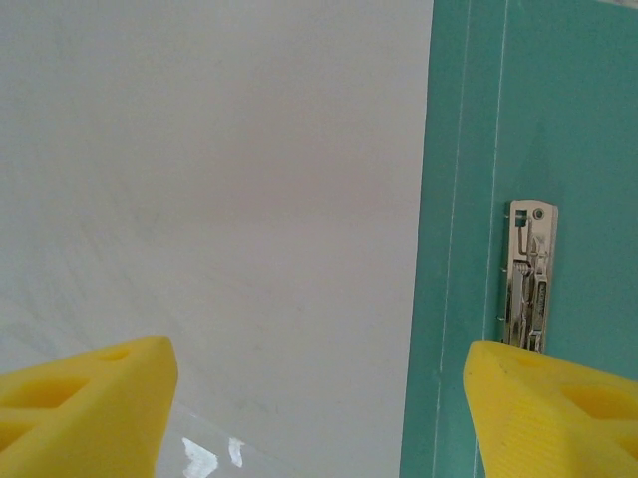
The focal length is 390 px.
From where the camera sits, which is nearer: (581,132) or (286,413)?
(286,413)

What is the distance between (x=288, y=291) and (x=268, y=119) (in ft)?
0.237

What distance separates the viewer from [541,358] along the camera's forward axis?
0.079 metres

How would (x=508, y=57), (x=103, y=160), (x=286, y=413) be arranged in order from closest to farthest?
(x=103, y=160)
(x=286, y=413)
(x=508, y=57)

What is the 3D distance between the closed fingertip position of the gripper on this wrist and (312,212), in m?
0.083

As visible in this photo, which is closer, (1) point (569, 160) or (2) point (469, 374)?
(2) point (469, 374)

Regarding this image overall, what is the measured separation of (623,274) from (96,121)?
266 mm

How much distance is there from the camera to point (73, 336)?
148 mm

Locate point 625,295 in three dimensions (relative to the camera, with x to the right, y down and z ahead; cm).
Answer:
(16.8, 3.2, 21.1)

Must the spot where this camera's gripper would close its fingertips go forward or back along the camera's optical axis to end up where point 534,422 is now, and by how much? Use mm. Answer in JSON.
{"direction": "back", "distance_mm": 30}

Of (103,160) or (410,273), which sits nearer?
(103,160)

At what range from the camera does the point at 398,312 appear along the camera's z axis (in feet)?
0.586

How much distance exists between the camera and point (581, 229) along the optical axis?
0.202 meters

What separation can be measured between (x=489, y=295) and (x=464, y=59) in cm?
11.3

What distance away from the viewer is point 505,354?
0.267 ft

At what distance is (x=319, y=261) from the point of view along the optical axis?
0.555 ft

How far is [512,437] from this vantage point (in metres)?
0.073

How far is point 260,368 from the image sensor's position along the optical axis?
0.165 metres

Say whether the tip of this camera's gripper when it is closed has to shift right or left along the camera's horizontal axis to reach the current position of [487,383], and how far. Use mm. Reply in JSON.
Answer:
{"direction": "right", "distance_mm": 35}

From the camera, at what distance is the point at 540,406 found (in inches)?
2.50

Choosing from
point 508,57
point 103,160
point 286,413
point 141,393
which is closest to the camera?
point 141,393

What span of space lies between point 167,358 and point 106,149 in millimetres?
96

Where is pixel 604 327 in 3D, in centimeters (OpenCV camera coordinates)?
(15.5, 4.9, 20.9)

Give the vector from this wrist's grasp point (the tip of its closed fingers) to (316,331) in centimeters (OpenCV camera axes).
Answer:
(-0.1, 1.1, 7.5)

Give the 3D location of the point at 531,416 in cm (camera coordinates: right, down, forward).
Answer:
(3.7, 3.1, 6.6)

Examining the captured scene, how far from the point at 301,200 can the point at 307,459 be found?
0.373ft
